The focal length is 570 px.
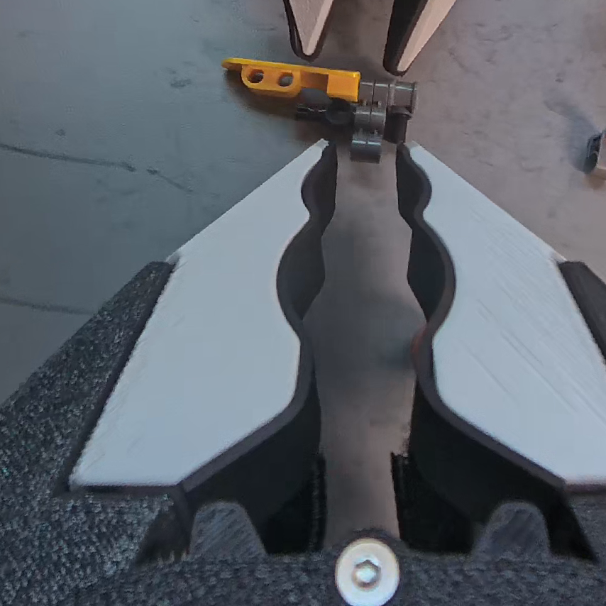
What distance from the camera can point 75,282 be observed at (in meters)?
0.149

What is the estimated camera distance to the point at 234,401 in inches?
3.01

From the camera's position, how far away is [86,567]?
6.4 cm

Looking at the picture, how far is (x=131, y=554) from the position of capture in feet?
0.211

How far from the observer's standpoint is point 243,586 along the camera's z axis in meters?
0.057

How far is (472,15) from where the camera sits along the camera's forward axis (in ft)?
0.528

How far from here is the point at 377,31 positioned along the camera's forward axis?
158mm

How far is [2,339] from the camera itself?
0.148 metres
